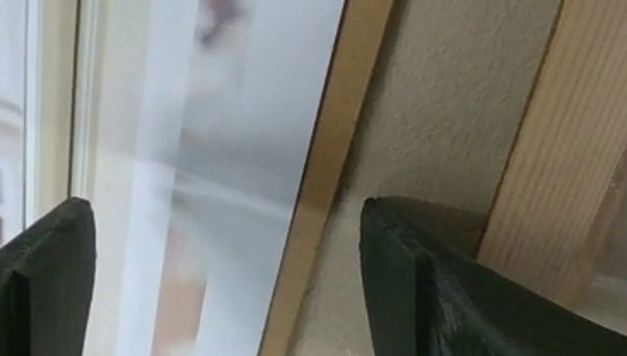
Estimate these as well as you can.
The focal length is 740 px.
Is pixel 474,38 less than 10 in out from the lens?
Options: No | Yes
-> Yes
i need the depth for pixel 480,166
Options: 6 in | 12 in | 3 in
-> 6 in
Is pixel 180,346 nearer to the camera than pixel 323,83, or the other way round?
Options: pixel 323,83 | pixel 180,346
-> pixel 323,83
Looking at this photo, what's the depth of pixel 482,48?
Options: 5 in | 11 in | 21 in | 3 in
-> 5 in
Need to know the nearer one: pixel 163,305 or pixel 407,307.
Options: pixel 407,307 | pixel 163,305
-> pixel 407,307
